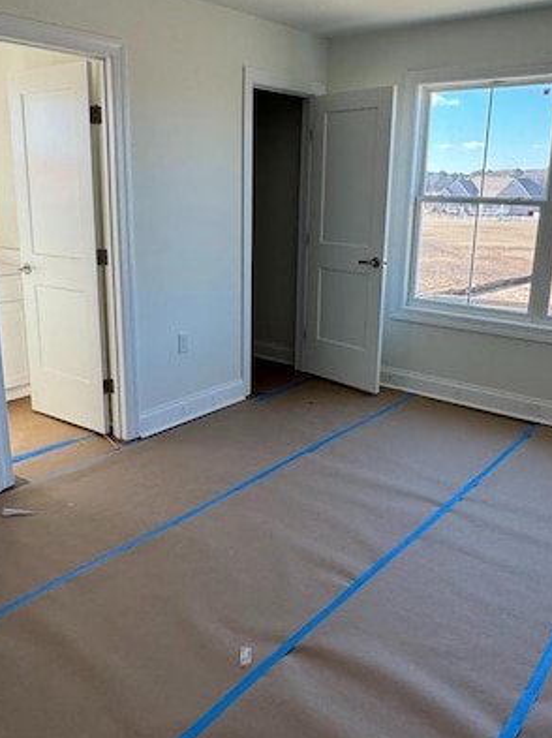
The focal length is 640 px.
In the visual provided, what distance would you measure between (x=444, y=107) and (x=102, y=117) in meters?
2.43

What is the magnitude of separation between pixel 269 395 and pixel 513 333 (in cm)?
175

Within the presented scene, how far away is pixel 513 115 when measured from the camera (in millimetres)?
4178

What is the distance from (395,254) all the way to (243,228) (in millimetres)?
1204

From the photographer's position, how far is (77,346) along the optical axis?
3.95 meters

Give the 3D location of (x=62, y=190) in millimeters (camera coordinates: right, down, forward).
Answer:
(-1258, -1062, 3700)

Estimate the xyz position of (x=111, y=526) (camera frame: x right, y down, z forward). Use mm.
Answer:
(-758, 711, 2963)

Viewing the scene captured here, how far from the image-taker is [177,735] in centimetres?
188

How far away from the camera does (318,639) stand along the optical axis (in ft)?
7.48

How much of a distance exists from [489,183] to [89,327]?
282 centimetres

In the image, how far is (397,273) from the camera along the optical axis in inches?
191

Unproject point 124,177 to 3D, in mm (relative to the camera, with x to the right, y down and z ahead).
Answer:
(-847, -1080, 3514)

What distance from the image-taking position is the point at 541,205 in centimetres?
414

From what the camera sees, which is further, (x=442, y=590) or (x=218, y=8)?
(x=218, y=8)

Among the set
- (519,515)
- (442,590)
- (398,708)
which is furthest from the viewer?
(519,515)

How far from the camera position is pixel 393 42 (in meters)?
4.50

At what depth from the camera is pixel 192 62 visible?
376 centimetres

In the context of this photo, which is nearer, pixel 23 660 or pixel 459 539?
pixel 23 660

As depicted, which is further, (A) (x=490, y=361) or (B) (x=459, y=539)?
(A) (x=490, y=361)

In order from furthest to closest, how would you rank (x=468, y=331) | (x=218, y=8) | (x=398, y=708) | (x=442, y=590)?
(x=468, y=331), (x=218, y=8), (x=442, y=590), (x=398, y=708)

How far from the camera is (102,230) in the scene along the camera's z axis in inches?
142

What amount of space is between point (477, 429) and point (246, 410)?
1.53 meters

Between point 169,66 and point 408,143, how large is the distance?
6.11 feet
